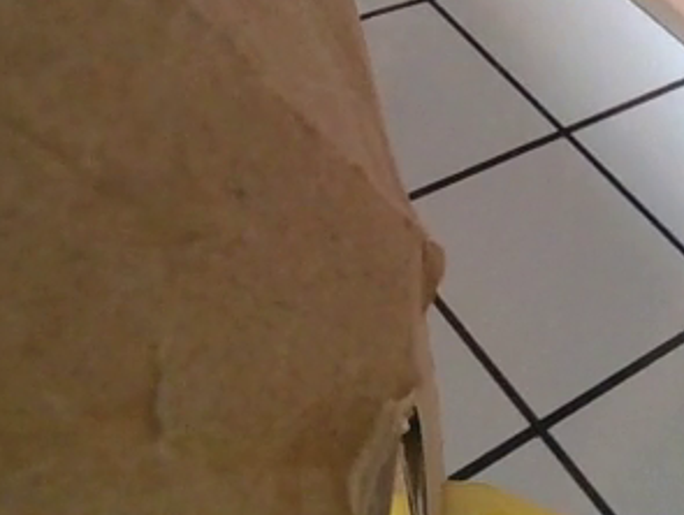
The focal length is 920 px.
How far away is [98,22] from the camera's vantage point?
0.164 feet

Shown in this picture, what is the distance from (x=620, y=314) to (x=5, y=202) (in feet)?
0.988

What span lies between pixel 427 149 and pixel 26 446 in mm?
324

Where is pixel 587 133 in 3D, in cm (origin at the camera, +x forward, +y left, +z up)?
(37.9, -10.4, 5.3)

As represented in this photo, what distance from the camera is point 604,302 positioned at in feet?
1.067

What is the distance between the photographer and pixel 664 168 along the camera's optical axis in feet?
1.218

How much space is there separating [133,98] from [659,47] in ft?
1.361

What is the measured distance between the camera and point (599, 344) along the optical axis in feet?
1.028

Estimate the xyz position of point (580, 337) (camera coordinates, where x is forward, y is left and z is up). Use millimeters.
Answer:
(315, -83, -28)

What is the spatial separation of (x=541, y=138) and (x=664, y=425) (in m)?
0.132

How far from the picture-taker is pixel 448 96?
0.384 meters

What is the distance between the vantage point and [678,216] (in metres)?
0.355

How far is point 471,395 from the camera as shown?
0.295 metres

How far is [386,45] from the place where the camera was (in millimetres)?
400

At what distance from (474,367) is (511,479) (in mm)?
39

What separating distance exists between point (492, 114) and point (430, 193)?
0.056 meters

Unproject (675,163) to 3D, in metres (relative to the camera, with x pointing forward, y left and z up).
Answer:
(0.374, -0.140, 0.039)

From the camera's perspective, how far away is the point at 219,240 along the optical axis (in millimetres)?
59
